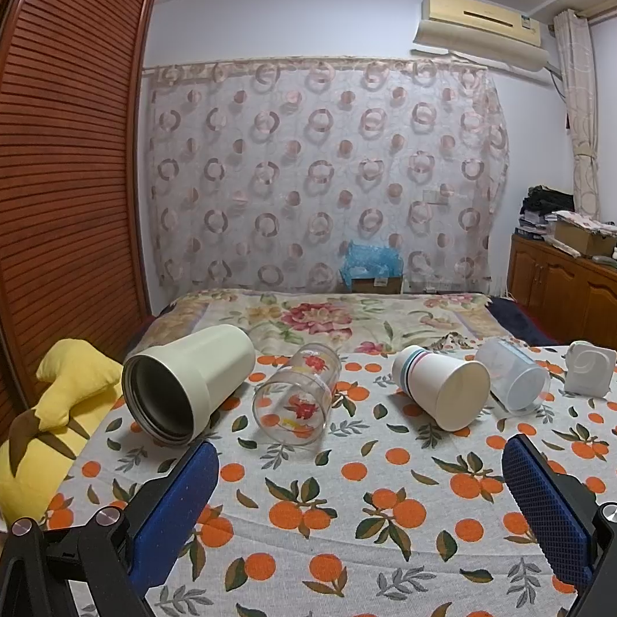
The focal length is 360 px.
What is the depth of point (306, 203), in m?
2.028
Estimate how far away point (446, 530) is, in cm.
22.1
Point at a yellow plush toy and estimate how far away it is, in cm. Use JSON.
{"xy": [65, 410], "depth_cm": 39.5}
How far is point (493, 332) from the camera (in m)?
1.254
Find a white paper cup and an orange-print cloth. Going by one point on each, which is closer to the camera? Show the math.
White paper cup: at (449, 386), depth: about 30.2 cm
Orange-print cloth: at (376, 563), depth: about 19.6 cm
Compare the depths: 19.6 < 30.2
Answer: orange-print cloth
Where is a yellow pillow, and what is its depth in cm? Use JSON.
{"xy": [78, 371], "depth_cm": 44.4}
